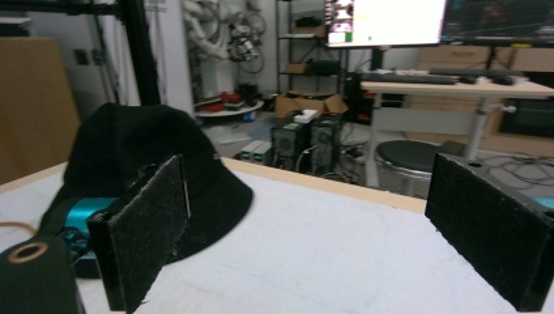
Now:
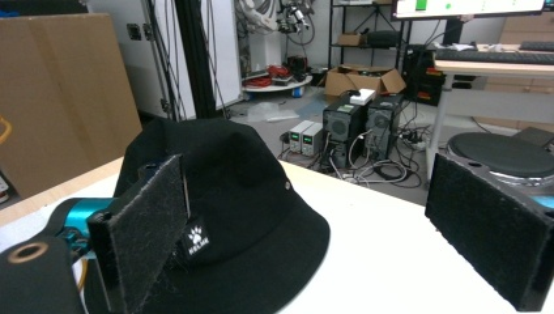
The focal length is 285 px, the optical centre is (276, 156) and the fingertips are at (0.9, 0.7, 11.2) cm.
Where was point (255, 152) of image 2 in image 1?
[187, 127]
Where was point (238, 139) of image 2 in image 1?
[173, 116]
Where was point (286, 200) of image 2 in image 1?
[215, 168]
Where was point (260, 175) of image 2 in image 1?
[192, 147]
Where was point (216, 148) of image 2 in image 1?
[155, 122]
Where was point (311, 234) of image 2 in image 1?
[236, 195]
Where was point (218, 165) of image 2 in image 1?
[158, 137]
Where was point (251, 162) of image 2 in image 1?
[184, 136]
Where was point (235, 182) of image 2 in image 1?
[172, 152]
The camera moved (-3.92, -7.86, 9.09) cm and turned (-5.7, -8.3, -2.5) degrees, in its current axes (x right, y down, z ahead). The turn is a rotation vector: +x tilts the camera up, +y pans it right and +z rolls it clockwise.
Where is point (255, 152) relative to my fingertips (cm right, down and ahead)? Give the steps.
Match in image 1: (187, 127)
Lens distortion: small
Without the rotation = (187, 127) rotated by (5.7, 8.3, 2.5) degrees = (232, 96)
Disparity in y = 96 - 152 = -56 px
Pixels from centre = 96 - 156 = -60 px
Depth = (focal length * move down - pixels from centre * move ahead) / disparity = (285 * (-7.86) - (-60) * 9.09) / (-56) = (-2240.1 - (-545.4)) / (-56) = -1694.7 / (-56) = 30.3 cm
Right of the camera = (x - centre x) * depth / focal length = (255 - 276) * 30.3 / 285 = -2.2 cm
Down from the camera = (y - centre y) * depth / focal length = (152 - 156) * 30.3 / 285 = -0.4 cm
Offset = (right, down, depth) - fingertips = (-2.2, -0.4, 30.3) - (0.9, 0.7, 11.2) = (-3.1, -1.1, 19.1) cm
Between the fingers? no
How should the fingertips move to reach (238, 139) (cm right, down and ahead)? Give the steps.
Match in image 1: (173, 116)
Lens distortion: small
Without the rotation = (173, 116) rotated by (5.7, 8.3, 2.5) degrees = (219, 85)
Disparity in y = 85 - 139 = -54 px
Pixels from centre = 85 - 156 = -71 px
Depth = (focal length * move down - pixels from centre * move ahead) / disparity = (285 * (-7.86) - (-71) * 9.09) / (-54) = (-2240.1 - (-645.39)) / (-54) = -1594.71 / (-54) = 29.5 cm
Right of the camera = (x - centre x) * depth / focal length = (238 - 276) * 29.5 / 285 = -3.9 cm
Down from the camera = (y - centre y) * depth / focal length = (139 - 156) * 29.5 / 285 = -1.8 cm
Offset = (right, down, depth) - fingertips = (-3.9, -1.8, 29.5) - (0.9, 0.7, 11.2) = (-4.8, -2.5, 18.3) cm
Between the fingers? no
